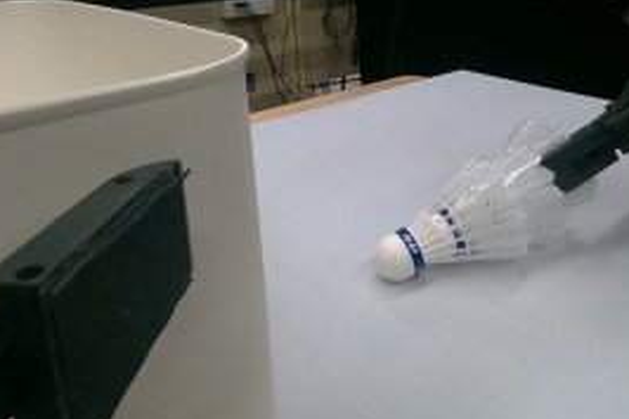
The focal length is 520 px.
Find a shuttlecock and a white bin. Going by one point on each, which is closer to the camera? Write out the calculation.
Shuttlecock: pixel (493, 216), depth: about 27.8 cm
White bin: pixel (143, 91), depth: about 10.2 cm
Comparison: 10.2 < 27.8
Closer: white bin
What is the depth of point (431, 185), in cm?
39.1
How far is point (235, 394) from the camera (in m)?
0.15
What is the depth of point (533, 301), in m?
0.26
